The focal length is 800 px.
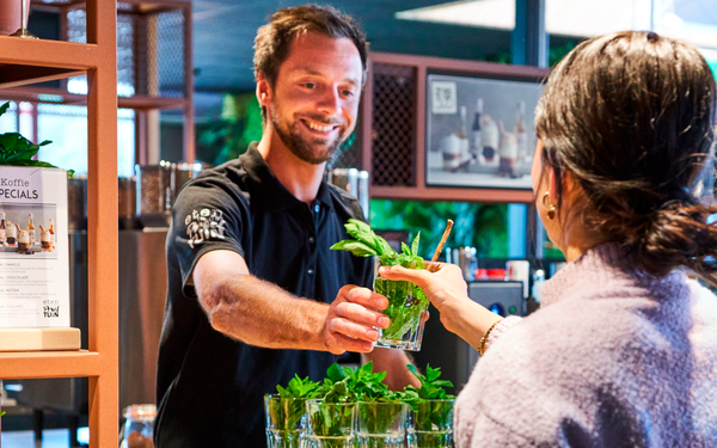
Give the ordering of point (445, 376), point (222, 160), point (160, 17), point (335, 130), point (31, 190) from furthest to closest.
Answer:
point (222, 160)
point (160, 17)
point (445, 376)
point (335, 130)
point (31, 190)

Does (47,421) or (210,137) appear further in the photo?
(210,137)

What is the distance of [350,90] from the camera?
7.50 ft

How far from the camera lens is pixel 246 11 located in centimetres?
815

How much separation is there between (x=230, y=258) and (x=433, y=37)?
25.6 ft

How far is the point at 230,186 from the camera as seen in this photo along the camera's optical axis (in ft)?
6.74

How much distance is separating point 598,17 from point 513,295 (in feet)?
16.8

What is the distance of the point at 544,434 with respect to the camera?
0.86m

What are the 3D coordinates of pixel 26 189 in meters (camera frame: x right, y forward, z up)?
(-0.55, 1.34, 0.06)

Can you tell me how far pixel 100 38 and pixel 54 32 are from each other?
5299mm

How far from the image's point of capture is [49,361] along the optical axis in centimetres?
133

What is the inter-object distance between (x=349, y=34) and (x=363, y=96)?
4.50ft

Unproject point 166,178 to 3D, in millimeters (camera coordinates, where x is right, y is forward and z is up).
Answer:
(-893, 3744, 211)

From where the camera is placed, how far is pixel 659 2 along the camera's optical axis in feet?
17.8

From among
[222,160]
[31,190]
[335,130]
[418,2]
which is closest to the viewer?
[31,190]

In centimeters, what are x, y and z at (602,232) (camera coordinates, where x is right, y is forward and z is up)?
(30, 98, -1)

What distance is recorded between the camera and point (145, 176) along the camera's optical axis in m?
3.78

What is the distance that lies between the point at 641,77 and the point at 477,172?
3.10 metres

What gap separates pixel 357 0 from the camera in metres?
7.59

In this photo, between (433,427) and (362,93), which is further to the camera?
(362,93)

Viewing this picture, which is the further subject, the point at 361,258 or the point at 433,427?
the point at 361,258

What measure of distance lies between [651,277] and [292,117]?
1.43 metres

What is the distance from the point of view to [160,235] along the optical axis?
3.87 meters
